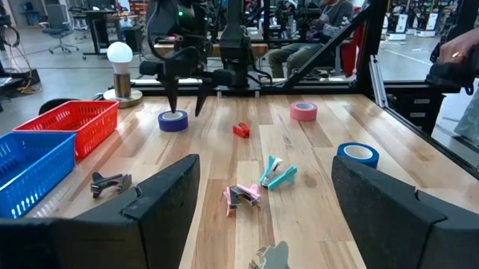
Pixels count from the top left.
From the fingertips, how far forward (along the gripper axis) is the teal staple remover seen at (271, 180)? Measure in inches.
about 9.4 in

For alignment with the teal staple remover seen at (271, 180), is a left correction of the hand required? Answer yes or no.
no

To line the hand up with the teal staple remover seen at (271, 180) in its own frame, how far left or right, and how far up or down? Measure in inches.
1.2 in to the right, 5.9 in down

